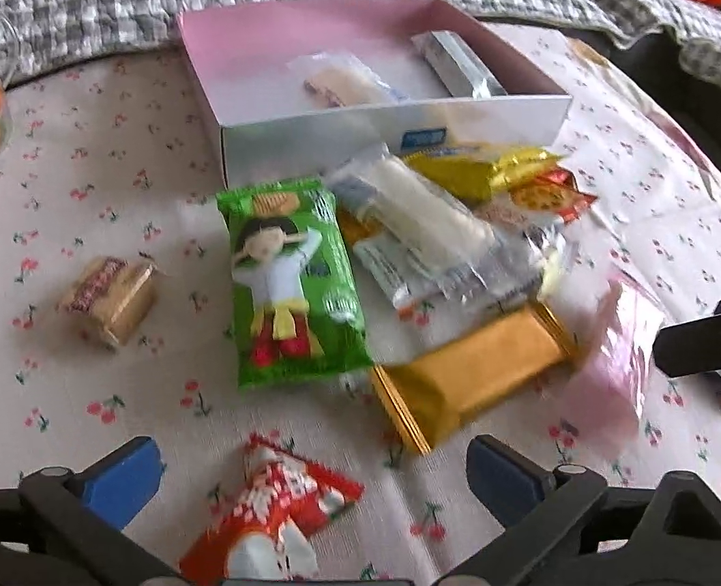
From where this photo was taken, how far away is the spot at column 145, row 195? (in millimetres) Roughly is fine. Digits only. 281
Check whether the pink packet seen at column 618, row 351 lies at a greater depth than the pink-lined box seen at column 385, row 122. No.
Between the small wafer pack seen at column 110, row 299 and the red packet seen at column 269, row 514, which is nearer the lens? red packet
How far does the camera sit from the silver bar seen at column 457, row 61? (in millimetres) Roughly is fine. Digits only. 365
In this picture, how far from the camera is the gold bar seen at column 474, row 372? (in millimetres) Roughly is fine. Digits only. 210
